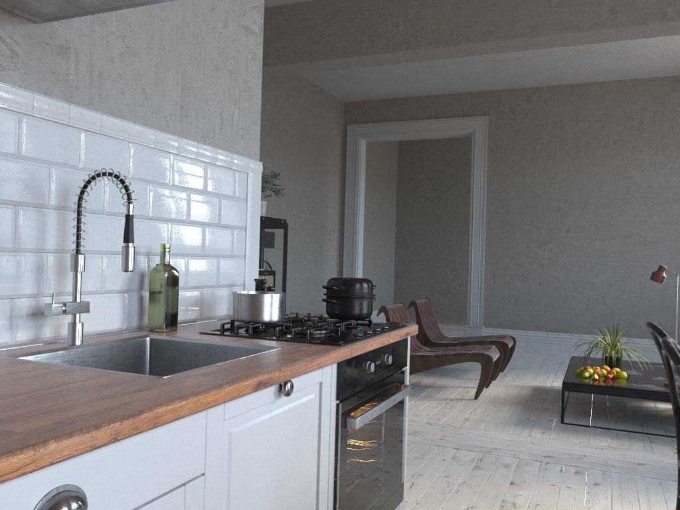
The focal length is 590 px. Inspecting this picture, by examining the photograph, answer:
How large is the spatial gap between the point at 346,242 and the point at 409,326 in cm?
595

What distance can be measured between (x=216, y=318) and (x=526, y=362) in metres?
5.06

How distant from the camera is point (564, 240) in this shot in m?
7.10

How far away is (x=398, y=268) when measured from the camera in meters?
10.4

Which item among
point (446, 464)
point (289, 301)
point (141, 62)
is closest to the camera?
point (141, 62)

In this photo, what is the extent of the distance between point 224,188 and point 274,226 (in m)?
3.07

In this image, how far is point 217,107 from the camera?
234cm

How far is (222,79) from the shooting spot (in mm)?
2365

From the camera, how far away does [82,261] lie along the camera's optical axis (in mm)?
1569

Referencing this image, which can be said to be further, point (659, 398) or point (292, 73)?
point (292, 73)

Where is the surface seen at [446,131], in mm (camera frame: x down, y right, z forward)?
(-1603, 1056, 7654)

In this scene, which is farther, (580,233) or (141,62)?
(580,233)

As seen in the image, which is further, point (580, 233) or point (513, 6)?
point (580, 233)

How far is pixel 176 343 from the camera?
1735 mm

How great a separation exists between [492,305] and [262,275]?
337 cm

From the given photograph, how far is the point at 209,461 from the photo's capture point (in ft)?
3.70

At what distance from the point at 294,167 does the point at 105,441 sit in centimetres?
627

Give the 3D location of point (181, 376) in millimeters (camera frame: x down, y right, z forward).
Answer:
(246, -374, 1196)

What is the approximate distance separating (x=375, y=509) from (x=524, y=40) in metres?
3.63

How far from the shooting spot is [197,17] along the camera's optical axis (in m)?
2.22

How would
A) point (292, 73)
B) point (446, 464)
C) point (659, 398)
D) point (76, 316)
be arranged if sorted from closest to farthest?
point (76, 316) → point (446, 464) → point (659, 398) → point (292, 73)

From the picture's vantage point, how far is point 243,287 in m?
2.48

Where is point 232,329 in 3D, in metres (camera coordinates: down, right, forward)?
(0.25, -0.45, 1.97)
